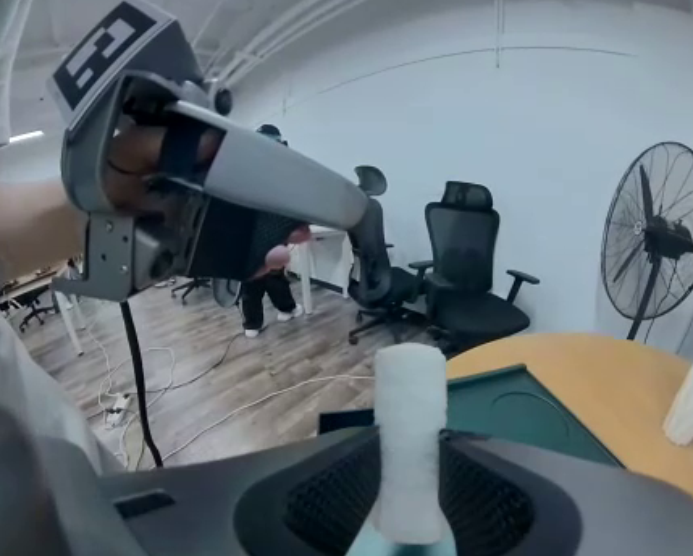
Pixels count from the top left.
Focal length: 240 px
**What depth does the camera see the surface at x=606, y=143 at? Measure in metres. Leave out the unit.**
0.82

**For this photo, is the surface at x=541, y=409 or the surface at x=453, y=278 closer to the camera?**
surface at x=541, y=409

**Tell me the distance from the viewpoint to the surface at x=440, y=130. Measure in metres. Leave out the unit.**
1.59

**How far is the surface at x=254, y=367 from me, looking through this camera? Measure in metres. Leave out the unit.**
1.57

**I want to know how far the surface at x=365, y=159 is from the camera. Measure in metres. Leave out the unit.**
2.13

